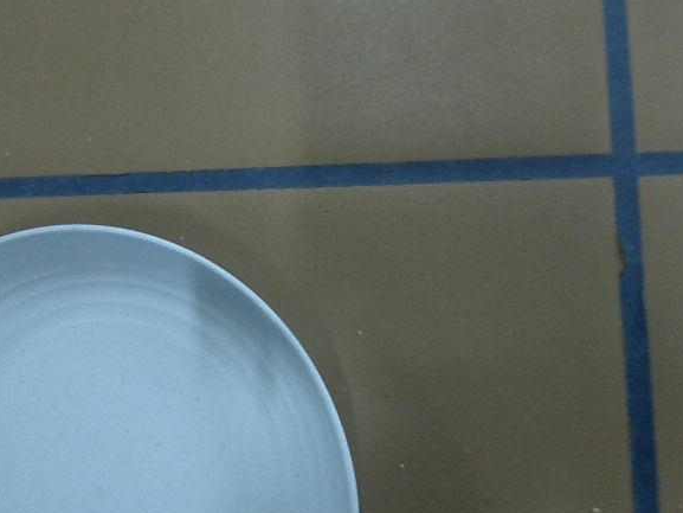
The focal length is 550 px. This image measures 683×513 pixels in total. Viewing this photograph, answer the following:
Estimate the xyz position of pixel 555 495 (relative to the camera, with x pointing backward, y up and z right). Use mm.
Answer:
(-221, -97, 87)

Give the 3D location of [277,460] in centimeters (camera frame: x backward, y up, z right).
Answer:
(-22.5, -8.4, -2.6)

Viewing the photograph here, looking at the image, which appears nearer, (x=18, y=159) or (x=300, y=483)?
(x=300, y=483)

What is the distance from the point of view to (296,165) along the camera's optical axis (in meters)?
0.24

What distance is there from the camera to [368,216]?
0.785 ft

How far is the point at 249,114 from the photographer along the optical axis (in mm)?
249

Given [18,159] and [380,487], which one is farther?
[18,159]

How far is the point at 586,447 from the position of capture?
0.22 meters

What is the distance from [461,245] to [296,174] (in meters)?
0.08

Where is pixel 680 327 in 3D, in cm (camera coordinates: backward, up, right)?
(-22.3, -2.9, 13.8)

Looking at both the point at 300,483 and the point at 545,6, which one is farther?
the point at 545,6

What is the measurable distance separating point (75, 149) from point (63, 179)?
0.01 metres

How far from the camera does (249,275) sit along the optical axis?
0.795ft

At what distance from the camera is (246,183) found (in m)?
0.25

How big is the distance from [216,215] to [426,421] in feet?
0.42

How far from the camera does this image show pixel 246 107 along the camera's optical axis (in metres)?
0.25

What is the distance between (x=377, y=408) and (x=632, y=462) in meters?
0.10

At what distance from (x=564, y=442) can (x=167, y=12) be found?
10.20 inches

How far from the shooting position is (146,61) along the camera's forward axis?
25.6 cm

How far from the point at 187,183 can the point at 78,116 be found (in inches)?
2.47

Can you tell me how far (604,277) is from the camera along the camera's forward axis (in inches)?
8.96
